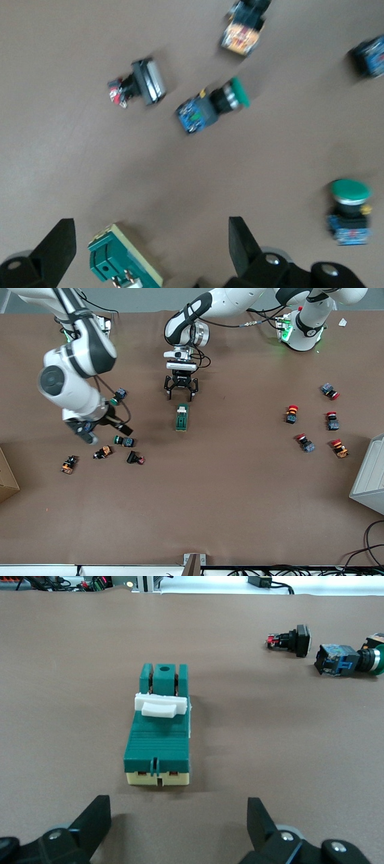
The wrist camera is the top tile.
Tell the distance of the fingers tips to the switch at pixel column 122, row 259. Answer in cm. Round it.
It's 23 cm.
